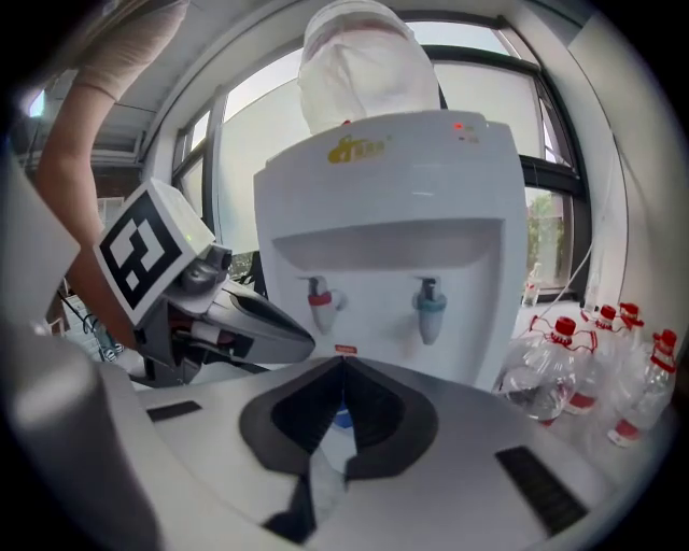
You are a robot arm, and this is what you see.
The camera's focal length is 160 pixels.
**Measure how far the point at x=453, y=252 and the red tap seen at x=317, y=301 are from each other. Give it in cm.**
Around 14.0 cm.

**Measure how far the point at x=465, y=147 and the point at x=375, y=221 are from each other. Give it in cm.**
Around 10.0 cm.

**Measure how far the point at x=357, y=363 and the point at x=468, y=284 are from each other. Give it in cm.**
Around 11.8 cm.

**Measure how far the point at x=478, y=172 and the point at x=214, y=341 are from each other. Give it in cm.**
Around 24.0 cm.

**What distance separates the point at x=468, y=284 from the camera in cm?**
Around 12.6 cm.

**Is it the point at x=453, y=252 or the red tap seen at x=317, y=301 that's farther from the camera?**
The red tap seen at x=317, y=301.

